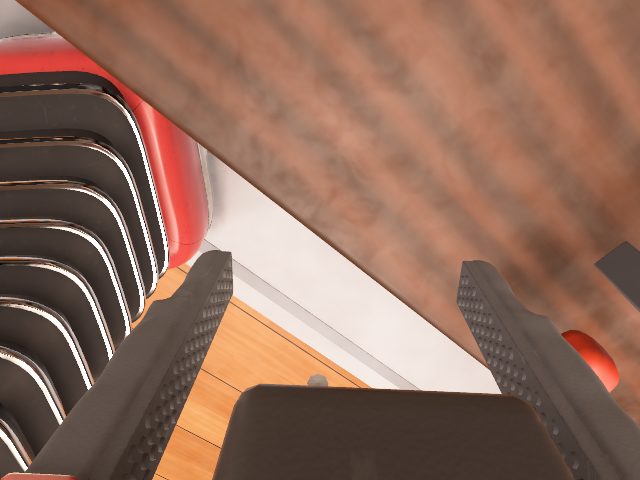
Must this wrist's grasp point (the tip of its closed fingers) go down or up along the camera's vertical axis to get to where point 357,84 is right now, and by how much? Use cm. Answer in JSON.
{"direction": "up", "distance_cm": 13.4}

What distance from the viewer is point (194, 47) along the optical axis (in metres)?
0.348

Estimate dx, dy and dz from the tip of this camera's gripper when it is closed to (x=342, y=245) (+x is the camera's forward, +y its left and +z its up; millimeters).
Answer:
(265, -12, 8)

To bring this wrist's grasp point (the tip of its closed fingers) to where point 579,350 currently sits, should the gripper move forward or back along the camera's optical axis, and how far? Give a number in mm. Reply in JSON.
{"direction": "forward", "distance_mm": 199}

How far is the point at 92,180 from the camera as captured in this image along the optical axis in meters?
0.791

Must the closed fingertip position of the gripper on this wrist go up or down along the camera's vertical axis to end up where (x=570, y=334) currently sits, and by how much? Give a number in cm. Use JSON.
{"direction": "down", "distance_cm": 6.4}

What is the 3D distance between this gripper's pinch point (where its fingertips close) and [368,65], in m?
0.241

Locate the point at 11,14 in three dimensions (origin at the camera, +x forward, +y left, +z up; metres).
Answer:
(1.006, 0.664, 0.485)

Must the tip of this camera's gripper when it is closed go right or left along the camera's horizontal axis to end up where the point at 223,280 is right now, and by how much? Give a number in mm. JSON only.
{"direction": "left", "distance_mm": 41}

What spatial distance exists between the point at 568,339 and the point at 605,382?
3.9cm

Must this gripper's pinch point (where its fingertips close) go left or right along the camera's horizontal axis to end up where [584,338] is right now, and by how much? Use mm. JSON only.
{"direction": "right", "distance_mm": 203}

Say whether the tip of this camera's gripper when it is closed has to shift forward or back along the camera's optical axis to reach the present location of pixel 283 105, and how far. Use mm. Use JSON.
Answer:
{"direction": "forward", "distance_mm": 202}

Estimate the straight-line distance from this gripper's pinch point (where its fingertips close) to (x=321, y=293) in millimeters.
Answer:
1224

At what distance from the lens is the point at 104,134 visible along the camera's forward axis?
828 mm

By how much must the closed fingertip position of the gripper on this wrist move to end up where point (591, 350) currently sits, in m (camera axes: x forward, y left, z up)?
(0.196, -0.202, -0.073)

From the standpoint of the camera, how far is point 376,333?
146.3cm

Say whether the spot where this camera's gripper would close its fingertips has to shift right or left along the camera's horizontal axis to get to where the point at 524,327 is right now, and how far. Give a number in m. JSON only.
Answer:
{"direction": "right", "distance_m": 0.044}

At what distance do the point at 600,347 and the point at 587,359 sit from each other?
0.022 metres

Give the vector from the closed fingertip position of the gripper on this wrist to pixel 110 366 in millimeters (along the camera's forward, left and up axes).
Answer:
(-66, 55, -14)

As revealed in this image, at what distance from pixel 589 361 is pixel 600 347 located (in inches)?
0.85
